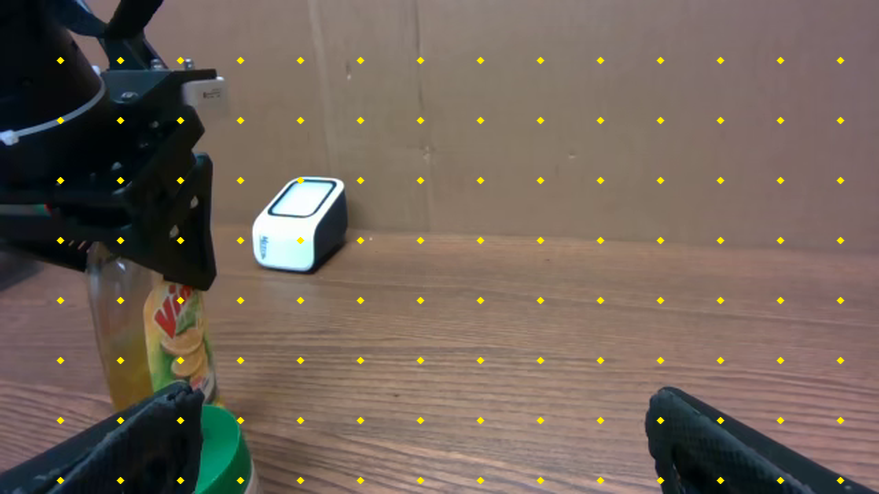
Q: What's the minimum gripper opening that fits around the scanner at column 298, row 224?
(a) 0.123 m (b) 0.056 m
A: a
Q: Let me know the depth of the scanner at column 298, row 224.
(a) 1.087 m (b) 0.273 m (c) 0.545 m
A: c
